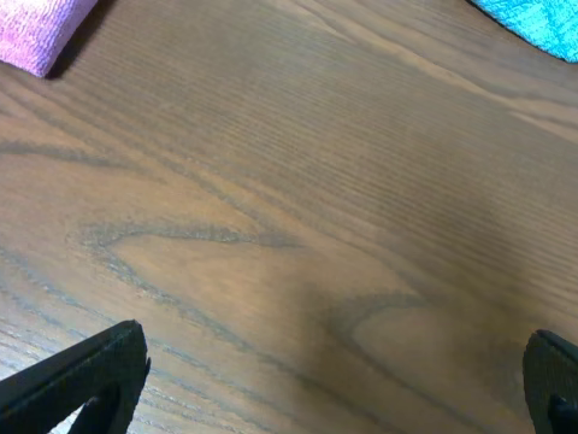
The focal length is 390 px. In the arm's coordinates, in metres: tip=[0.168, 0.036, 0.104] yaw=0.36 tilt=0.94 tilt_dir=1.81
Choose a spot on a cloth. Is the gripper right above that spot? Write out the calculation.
Cloth: pixel (13, 30)
Where the gripper would land: (293, 393)
Offset right in the image ≈ -0.181 m
Offset up in the image ≈ 0.191 m
Image right, in the arm's axes = (cos(yaw), sin(yaw)) = (cos(0.36), sin(0.36)) = (0.936, 0.352)
Image up, in the arm's axes = (-sin(yaw), cos(yaw)) = (-0.352, 0.936)
Move = offset right * image right + offset up * image up = -0.181 * (0.936, 0.352) + 0.191 * (-0.352, 0.936) = (-0.237, 0.115) m
Target = tip + move = (0.168, 0.036) + (-0.237, 0.115) = (-0.069, 0.151) m
Distance to move = sqrt((-0.237)^2 + 0.115^2) = 0.263 m
Lined up (within 0.02 m)? 0.263 >= 0.02, so no
